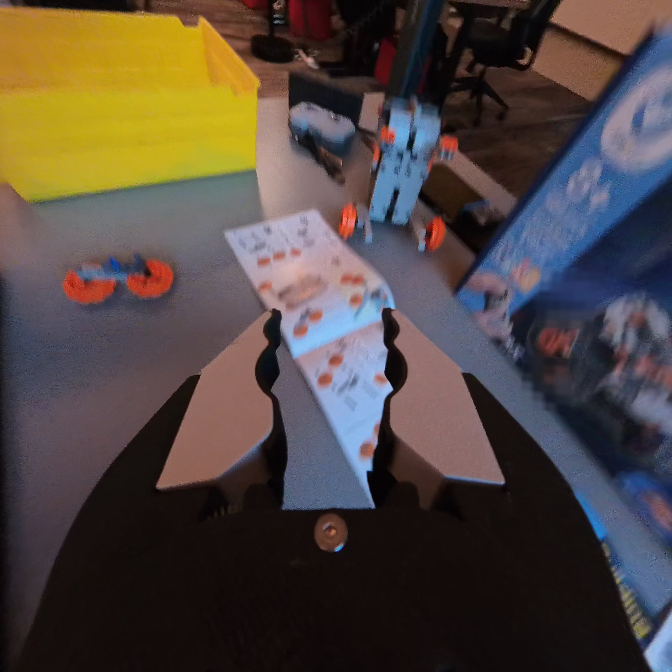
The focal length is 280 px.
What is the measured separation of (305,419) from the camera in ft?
0.790

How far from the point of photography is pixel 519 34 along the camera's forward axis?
201.6cm

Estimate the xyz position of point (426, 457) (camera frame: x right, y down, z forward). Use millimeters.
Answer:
(21, 29, 66)

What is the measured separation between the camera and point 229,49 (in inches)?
14.22

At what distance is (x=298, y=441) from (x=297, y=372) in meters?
0.060

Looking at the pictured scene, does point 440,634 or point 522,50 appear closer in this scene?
point 440,634

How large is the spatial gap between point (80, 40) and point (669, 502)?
787 millimetres

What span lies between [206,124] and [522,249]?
0.370 meters

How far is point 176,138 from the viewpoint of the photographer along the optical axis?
1.078ft

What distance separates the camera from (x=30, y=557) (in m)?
0.173

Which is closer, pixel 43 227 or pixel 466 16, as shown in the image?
pixel 43 227

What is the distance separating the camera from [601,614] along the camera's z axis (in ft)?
0.145

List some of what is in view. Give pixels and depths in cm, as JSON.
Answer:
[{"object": "open booklet", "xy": [320, 309], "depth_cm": 28.2}, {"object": "grey model", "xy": [404, 171], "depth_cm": 33.4}]

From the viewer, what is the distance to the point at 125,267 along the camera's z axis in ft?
0.813

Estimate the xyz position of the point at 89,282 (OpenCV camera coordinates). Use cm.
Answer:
(-22.8, -4.9, 26.1)

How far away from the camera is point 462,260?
14.81 inches

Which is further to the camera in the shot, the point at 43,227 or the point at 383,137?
the point at 43,227

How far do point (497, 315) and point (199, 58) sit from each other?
0.563 m
